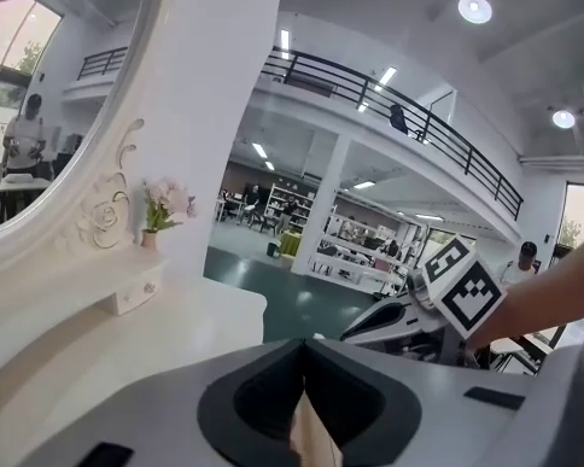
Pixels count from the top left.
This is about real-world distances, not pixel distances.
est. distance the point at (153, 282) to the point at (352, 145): 317 centimetres
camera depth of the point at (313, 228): 291 centimetres
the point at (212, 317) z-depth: 40 centimetres
